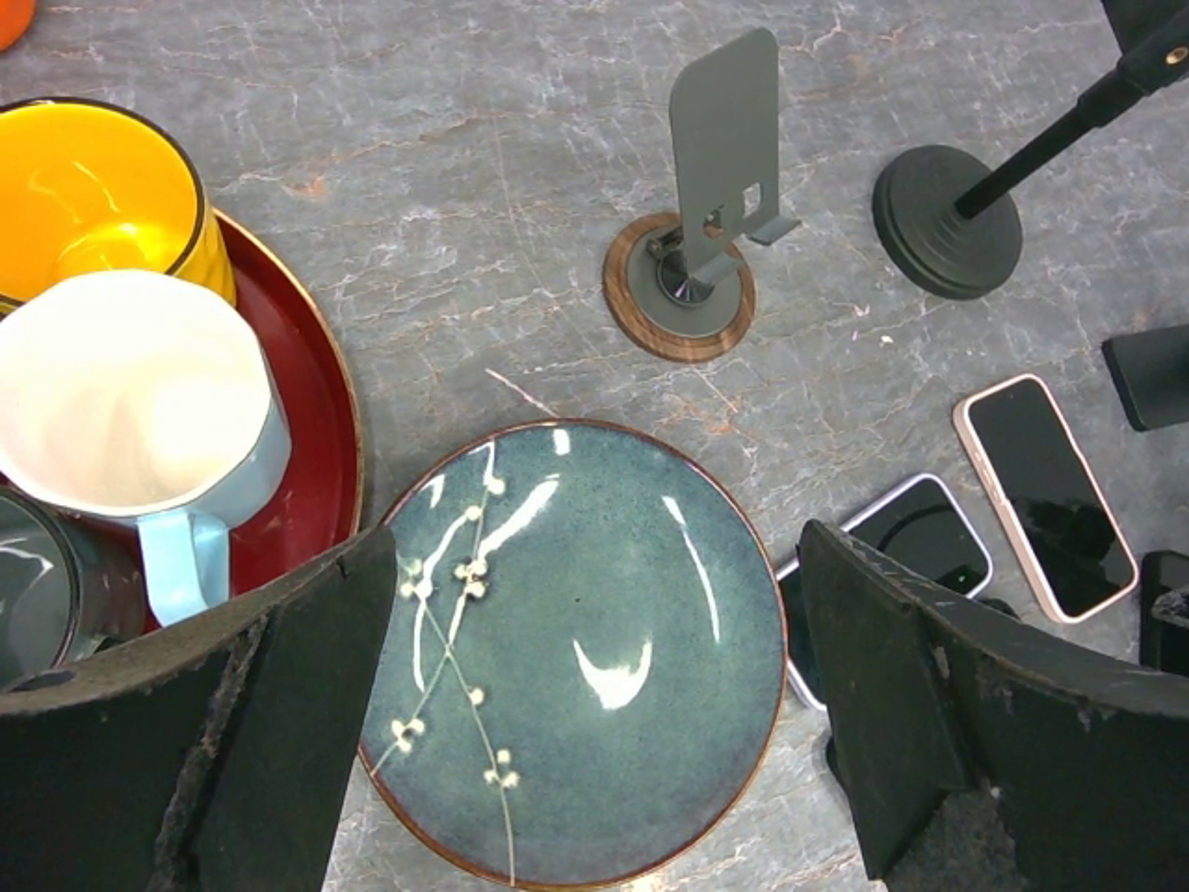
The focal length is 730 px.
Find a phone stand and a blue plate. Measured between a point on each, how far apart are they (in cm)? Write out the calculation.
Phone stand: pixel (699, 277), depth ≈ 35.4 cm
Blue plate: pixel (580, 679), depth ≈ 35.1 cm
Offset across the image ≈ 20.2 cm
Depth offset = 35.4 − 35.1 = 0.3 cm
Distance = √(offset across the image² + depth offset²) = √(20.2² + 0.3²) = 20.2 cm
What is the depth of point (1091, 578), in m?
0.449
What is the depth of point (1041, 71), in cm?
57.3
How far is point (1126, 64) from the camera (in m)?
0.324
